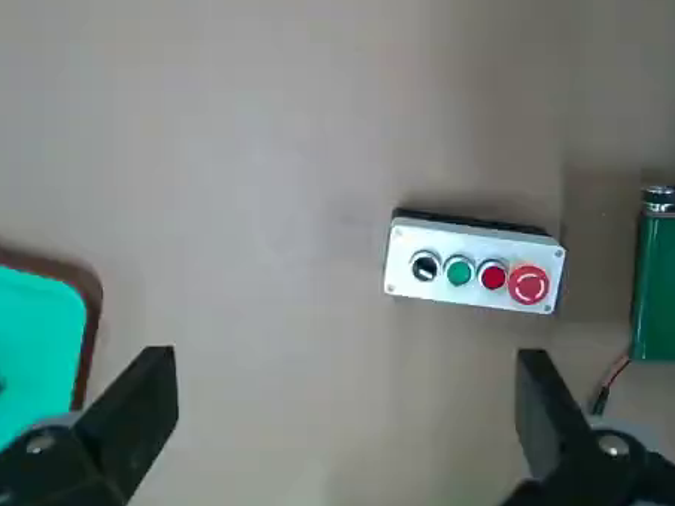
remaining end effector advance to the green button near column 459, row 273:
390 millimeters
finger-to-red button near column 529, row 284 gap:
423 millimeters
the green button near column 459, row 273 sideways correction:
77 millimeters right
